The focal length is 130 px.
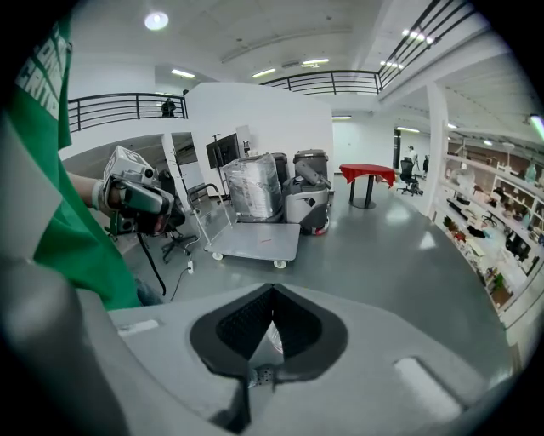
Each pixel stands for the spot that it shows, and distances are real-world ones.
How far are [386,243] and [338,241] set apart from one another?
0.63m

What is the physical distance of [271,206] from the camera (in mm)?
1763

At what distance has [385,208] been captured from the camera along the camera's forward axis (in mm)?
2037

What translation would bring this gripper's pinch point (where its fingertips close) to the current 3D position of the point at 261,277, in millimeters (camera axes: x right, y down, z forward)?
(-107, 495, 1110)

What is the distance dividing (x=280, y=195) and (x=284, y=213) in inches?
14.29

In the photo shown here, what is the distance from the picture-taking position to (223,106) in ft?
8.31

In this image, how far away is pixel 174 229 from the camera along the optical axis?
165.7cm

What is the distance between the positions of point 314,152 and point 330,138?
0.86 metres

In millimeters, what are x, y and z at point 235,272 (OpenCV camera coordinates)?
(-397, 538, 1303)

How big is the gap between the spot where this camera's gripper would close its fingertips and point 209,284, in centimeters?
138.8

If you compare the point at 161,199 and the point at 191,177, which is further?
the point at 191,177

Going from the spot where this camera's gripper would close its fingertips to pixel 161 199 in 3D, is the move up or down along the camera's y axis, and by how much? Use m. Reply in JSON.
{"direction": "up", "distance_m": 0.085}

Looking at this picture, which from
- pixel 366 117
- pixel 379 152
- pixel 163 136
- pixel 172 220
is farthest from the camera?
pixel 379 152

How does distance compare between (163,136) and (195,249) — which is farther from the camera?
(163,136)

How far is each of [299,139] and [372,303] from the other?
9.750 ft

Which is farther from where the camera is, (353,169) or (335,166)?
(335,166)

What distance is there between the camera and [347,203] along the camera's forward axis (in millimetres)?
2393

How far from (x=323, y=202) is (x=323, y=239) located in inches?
18.86

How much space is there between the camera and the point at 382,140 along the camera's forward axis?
3560 mm

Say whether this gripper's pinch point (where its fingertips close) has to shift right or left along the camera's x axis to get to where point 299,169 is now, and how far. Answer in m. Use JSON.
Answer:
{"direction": "right", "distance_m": 0.305}

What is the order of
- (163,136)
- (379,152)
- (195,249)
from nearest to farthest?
(195,249) → (163,136) → (379,152)

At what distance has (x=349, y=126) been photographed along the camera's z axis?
3.81 metres

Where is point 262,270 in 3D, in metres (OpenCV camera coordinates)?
(-0.111, 0.505, 1.292)

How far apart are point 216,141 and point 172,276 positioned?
296.3 cm

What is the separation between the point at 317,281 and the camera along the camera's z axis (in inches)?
42.56

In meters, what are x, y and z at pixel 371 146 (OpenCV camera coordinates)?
(3.814, -2.919, 3.832)

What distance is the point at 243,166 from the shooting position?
1.55 m
